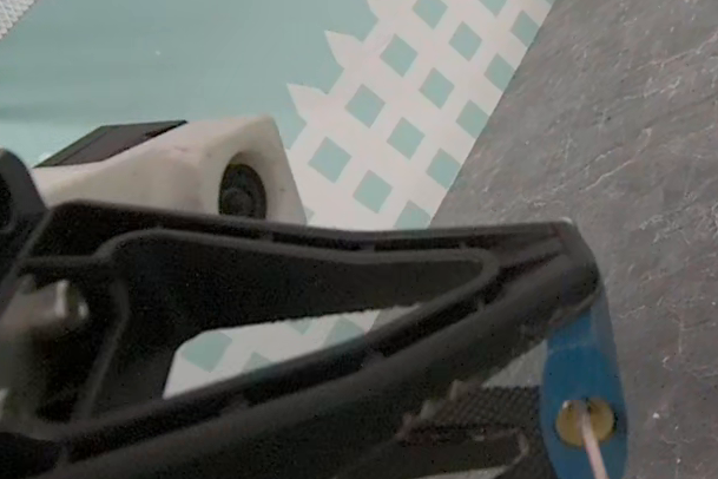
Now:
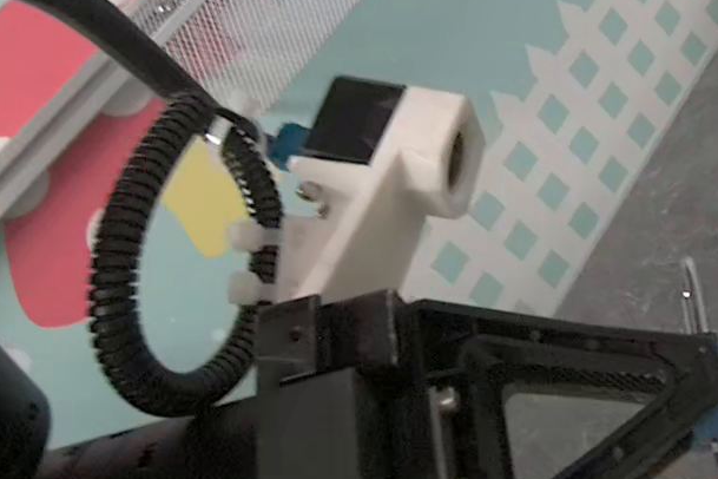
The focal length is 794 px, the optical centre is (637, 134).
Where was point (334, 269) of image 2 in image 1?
moved
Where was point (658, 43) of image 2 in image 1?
[484, 24]
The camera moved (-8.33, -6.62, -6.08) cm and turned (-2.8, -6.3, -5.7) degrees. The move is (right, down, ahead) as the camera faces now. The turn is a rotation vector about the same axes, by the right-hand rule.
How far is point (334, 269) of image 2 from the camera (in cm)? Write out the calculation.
In image 1: it moved, so can't triangulate
Depth by eye ≈ 21.5 cm
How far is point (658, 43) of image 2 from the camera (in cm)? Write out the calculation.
In image 1: (484, 24)
Lens distortion: small, but non-square pixels can throw off triangulation
Depth by eye ≈ 93.2 cm
